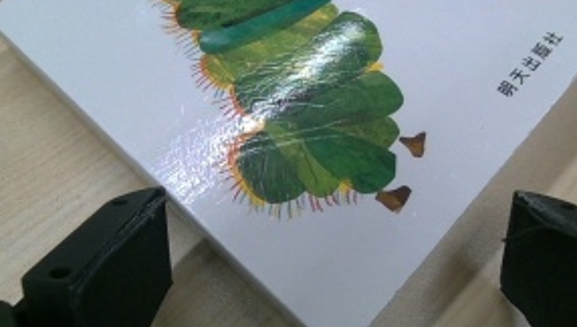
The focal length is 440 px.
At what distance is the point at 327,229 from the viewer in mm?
83

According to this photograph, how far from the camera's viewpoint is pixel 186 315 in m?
0.097

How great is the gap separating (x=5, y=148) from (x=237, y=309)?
7.8 cm

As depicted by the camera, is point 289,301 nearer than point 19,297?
Yes

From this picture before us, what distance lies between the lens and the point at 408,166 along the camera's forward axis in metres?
0.089

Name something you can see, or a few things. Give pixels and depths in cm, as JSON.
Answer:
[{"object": "book", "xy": [297, 81], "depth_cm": 9.9}]

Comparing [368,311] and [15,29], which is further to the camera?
[15,29]

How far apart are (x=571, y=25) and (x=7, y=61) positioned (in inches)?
6.19

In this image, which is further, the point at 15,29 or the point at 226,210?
the point at 15,29

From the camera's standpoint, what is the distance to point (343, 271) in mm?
80

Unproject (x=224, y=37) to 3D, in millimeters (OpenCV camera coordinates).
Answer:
(-15, -29, 105)

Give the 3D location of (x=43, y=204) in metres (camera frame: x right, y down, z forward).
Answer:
(-0.062, 0.011, 0.111)

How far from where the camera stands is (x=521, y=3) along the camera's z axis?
0.110 m

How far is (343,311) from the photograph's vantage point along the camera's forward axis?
7.7 centimetres

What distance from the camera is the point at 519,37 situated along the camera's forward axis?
0.345 ft

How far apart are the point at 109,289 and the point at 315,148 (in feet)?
0.154

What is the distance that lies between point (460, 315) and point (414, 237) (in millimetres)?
29

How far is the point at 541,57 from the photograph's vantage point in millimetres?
103
